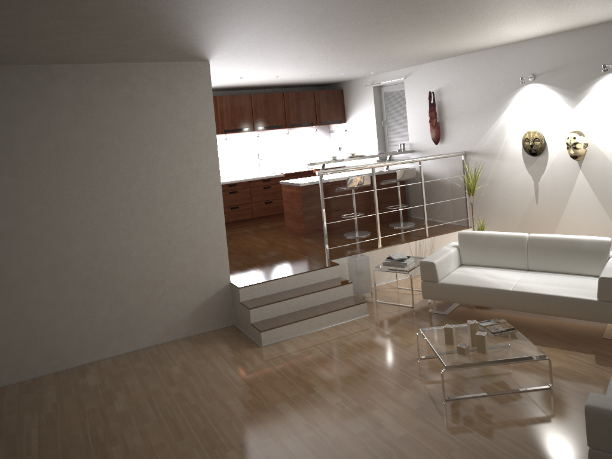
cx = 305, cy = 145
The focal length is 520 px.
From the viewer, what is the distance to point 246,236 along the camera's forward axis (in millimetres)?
7932

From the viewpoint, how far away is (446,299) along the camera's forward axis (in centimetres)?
513

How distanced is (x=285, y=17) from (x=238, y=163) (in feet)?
19.6

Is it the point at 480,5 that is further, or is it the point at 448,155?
the point at 448,155

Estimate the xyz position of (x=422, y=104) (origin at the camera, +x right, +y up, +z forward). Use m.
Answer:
(1.74, 0.62, 7.85)

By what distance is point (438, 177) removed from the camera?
7.69 metres

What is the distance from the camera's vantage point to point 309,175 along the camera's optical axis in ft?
30.9

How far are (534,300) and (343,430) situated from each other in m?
2.19

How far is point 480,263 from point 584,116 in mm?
1928

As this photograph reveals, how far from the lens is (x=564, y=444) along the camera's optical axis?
3.11 metres

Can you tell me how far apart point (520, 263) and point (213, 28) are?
3.78 metres

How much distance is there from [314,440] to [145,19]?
2924 mm

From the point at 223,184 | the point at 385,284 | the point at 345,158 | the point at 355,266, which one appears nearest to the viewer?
the point at 355,266

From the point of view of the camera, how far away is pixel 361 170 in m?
8.52

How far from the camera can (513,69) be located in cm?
634

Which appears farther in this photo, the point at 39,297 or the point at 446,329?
the point at 39,297

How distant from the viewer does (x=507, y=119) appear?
256 inches

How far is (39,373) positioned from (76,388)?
1.82 ft

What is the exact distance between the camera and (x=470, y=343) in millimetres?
3977

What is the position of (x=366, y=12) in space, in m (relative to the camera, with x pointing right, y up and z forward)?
(0.43, 0.96, 3.76)

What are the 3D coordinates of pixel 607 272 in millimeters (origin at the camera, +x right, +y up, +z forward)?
(2519, -1061, 4372)

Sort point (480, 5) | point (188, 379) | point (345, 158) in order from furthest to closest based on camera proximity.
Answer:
point (345, 158) → point (188, 379) → point (480, 5)

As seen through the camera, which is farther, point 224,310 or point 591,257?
point 224,310
